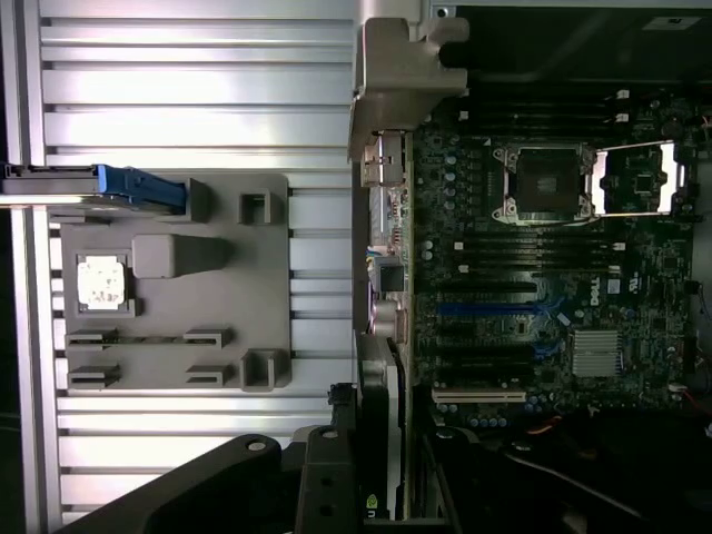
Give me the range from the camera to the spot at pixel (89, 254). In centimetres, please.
41cm.

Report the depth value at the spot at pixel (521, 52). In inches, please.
13in, roughly.

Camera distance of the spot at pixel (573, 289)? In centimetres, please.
The spot at pixel (573, 289) sits about 41cm away.

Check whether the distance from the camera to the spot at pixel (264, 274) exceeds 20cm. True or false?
True.

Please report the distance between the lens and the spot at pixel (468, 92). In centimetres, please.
The depth is 39cm.

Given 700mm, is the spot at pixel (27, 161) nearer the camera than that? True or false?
True.

